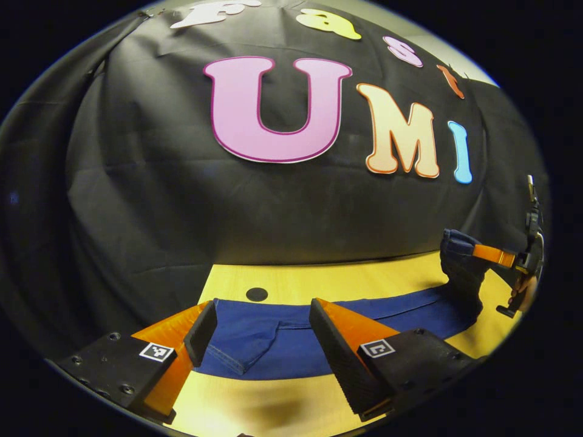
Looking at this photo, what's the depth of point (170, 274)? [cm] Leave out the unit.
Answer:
48.9
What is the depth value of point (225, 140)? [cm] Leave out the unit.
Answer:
36.3
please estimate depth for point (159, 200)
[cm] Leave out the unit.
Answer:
39.4
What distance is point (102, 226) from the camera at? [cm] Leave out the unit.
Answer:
34.6
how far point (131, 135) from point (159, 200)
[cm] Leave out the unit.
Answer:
20.7
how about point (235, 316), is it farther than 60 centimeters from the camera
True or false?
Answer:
false
